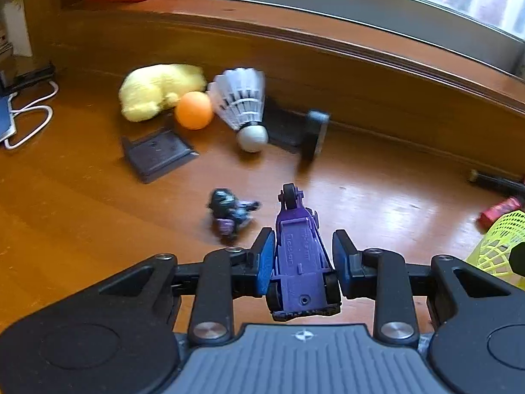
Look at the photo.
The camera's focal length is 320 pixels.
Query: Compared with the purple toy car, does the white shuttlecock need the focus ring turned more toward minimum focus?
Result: no
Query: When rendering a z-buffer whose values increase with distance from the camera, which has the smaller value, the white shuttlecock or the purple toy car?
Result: the purple toy car
